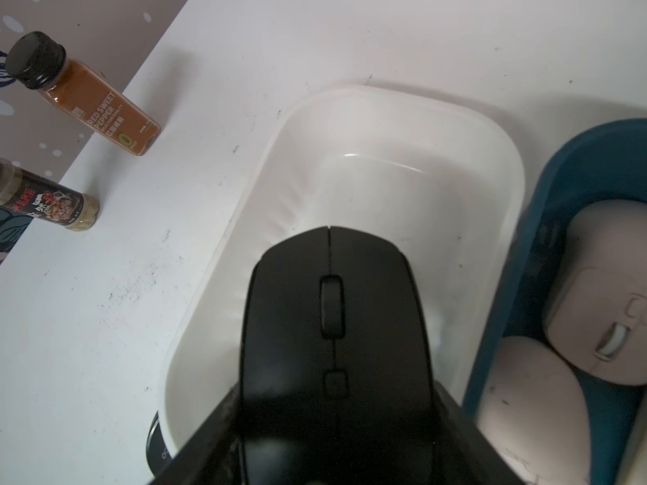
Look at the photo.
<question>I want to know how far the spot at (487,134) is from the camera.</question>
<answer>Approximately 15.8 cm.</answer>
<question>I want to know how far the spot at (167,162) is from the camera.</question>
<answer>Approximately 30.9 cm.</answer>
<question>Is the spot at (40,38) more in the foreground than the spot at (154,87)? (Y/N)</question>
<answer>Y.</answer>
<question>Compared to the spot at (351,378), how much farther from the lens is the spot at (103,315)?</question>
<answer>Approximately 20.6 cm.</answer>
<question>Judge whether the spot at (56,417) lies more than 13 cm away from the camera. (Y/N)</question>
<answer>Y.</answer>
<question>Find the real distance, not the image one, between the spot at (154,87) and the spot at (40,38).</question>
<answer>Approximately 12.1 cm.</answer>
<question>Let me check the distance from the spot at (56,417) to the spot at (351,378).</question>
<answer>Approximately 33.8 cm.</answer>
